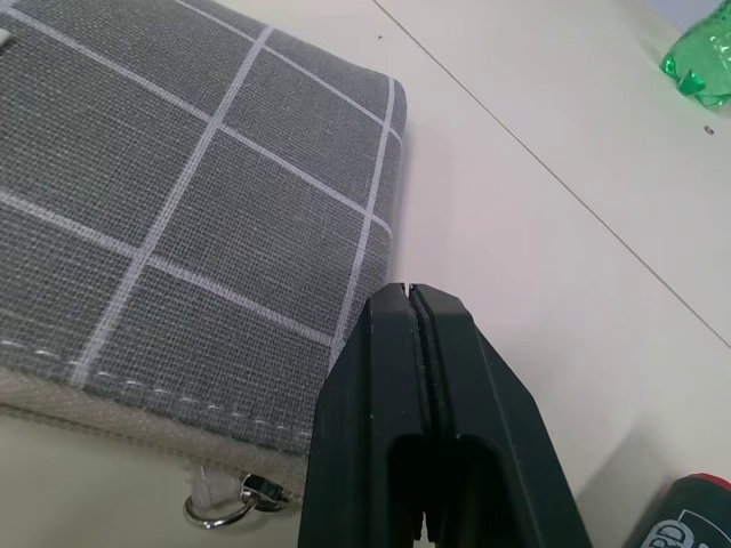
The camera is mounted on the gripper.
The camera depth at the surface at (648, 456) is 5.3 inches.
From the lens, the surface at (209, 420) is about 3.1 inches away.
The surface at (141, 98) has a depth from the camera of 4.1 inches.
The straight-line distance between the surface at (141, 98) and the surface at (648, 456) is 6.7 inches.
The z-distance from the camera to the surface at (567, 216) is 7.5 inches.
From the camera's viewpoint, the closer of the surface at (256, 207) and the surface at (211, 416) is the surface at (211, 416).
The Euclidean distance from the surface at (209, 420) to the surface at (260, 383) measures 0.4 inches.
From where the picture was taken, the surface at (260, 383) is about 3.3 inches away.
